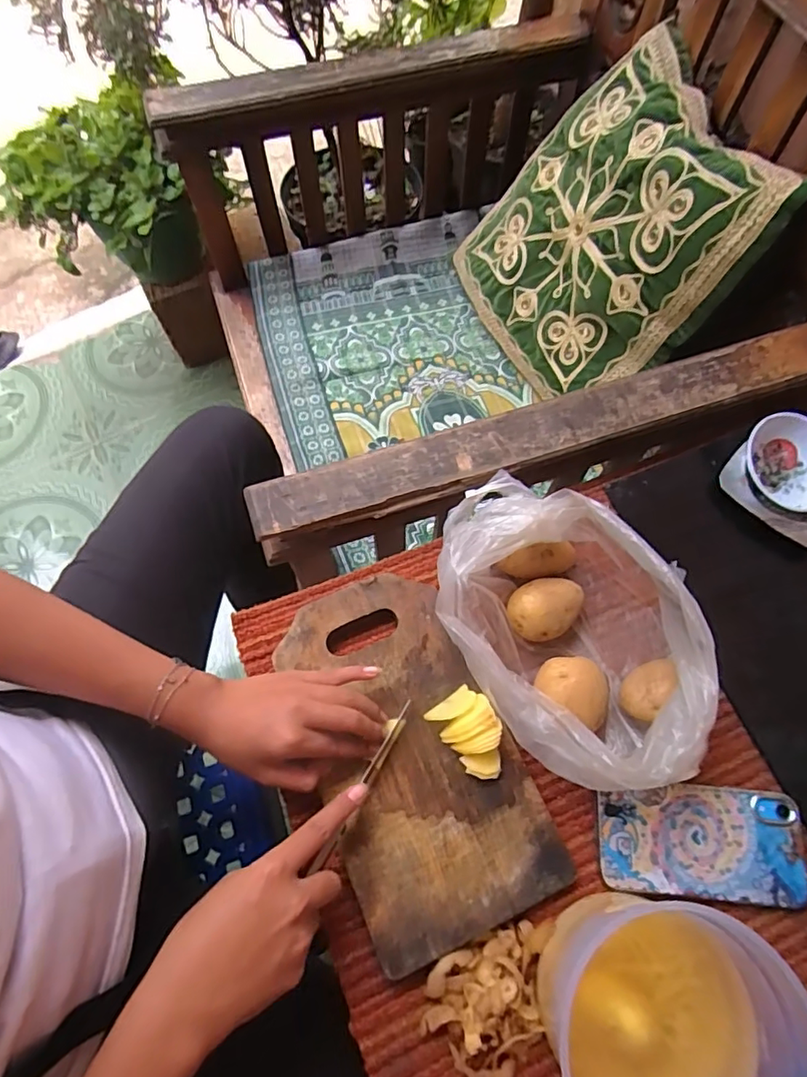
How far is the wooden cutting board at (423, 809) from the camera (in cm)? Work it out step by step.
Edge pixels: (319, 597), (486, 934)
True size ≈ 29.3 cm
Apparent size = √((486 - 319)² + (934 - 597)²) = 376 px
Focal length ≈ 540 px
Depth = focal length × true size / apparent size = 540 × 29.3 / 376 = 42.1 cm
